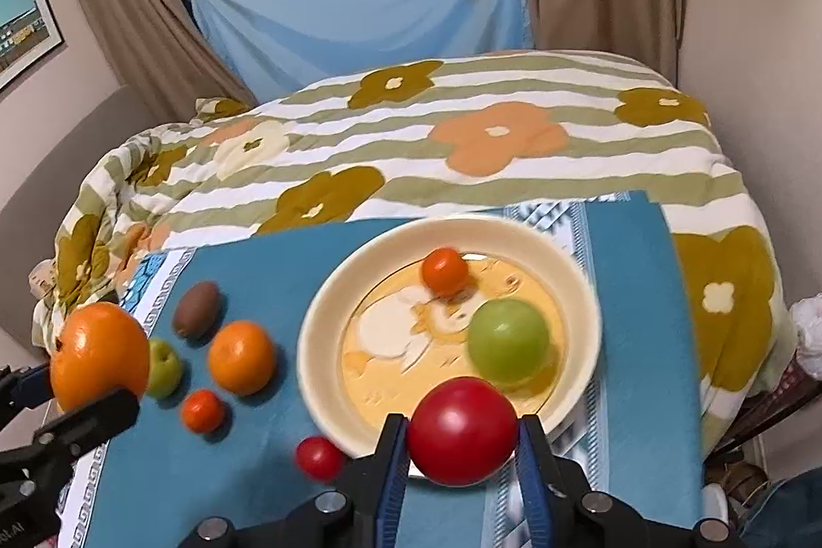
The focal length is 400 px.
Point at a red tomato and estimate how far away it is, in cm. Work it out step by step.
Location: (463, 431)
Endpoints: (422, 472), (500, 393)
Apparent span = √((500 − 422)² + (472 − 393)²) = 111 px
Physical span ≈ 3.2 cm
Distance from the camera = focal length × physical span ÷ apparent span = 400 × 3.2 ÷ 111 = 11.5 cm
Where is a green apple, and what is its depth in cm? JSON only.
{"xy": [165, 364], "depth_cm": 27.9}
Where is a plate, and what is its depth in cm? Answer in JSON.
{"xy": [503, 239], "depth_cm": 29.8}
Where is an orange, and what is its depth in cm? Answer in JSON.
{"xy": [240, 358], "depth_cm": 25.7}
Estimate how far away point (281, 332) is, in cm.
31.5
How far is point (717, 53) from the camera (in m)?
0.71
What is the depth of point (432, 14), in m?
1.11
